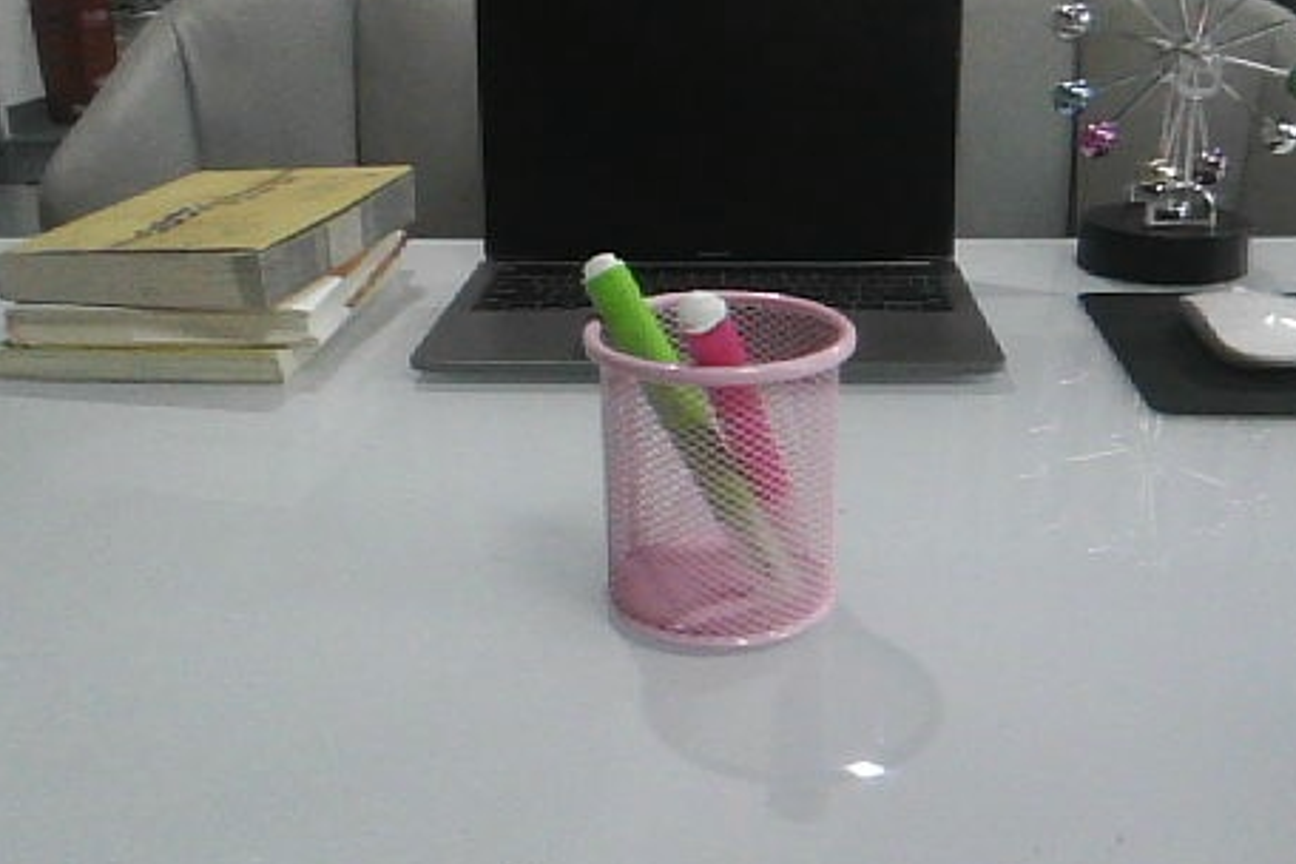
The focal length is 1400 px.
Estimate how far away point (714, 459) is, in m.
0.44
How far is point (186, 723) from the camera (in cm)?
43.1
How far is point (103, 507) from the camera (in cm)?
58.2
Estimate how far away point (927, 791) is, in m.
0.40
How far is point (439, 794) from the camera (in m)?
0.40
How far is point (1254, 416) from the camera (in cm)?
65.7
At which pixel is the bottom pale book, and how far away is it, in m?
(271, 365), 0.706 m
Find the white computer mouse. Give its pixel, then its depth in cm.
(1251, 328), 70.7 cm
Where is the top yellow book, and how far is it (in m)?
(217, 245), 0.703 m
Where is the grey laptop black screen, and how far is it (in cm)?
(740, 103), 87.2 cm
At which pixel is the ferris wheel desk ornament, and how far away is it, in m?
(1189, 46), 0.855 m
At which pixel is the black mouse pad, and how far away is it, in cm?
(1183, 365), 72.2 cm
